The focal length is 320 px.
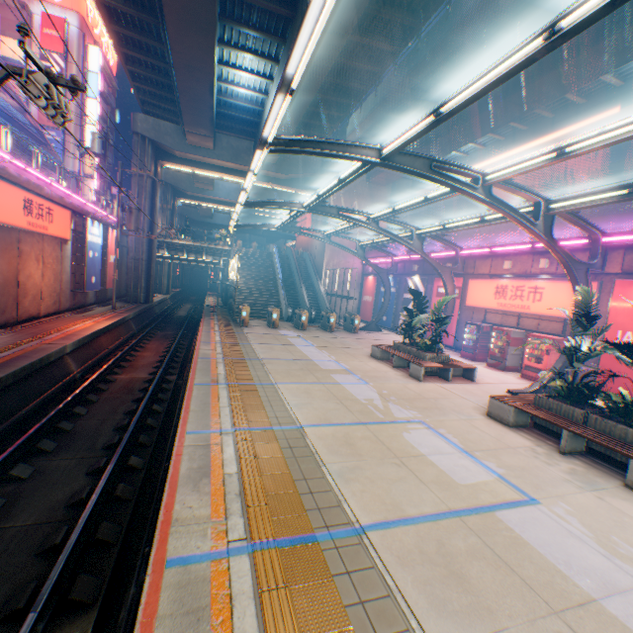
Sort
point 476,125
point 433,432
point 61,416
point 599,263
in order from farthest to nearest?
point 476,125
point 599,263
point 61,416
point 433,432

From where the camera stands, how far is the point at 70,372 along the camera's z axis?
38.4 ft

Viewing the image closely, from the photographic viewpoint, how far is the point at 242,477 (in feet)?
16.5

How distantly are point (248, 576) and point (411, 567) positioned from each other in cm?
186

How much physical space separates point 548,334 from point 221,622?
16211 mm

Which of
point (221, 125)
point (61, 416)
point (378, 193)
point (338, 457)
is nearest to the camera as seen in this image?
point (338, 457)

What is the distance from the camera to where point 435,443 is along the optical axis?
6.90m

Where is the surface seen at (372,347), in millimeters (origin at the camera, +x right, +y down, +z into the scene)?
(2712, 1512, 15359)

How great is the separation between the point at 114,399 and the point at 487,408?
1156 cm

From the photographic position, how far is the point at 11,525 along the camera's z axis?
5.15m

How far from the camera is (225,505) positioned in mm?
4398

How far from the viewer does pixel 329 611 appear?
10.2 feet

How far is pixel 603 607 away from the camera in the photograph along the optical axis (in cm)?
343

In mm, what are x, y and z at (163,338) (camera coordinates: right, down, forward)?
(-9800, 1427, 20297)

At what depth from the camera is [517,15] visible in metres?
13.7

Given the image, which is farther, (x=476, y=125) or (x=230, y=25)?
(x=476, y=125)

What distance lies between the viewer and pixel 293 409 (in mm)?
7898

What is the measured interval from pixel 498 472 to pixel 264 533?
4584 mm

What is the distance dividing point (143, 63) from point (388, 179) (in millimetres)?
20542

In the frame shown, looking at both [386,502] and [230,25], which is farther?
[230,25]

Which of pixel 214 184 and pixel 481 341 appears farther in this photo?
pixel 214 184

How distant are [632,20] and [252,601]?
2024cm

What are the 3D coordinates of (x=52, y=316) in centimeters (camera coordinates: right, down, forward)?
(-1351, 3, 1622)
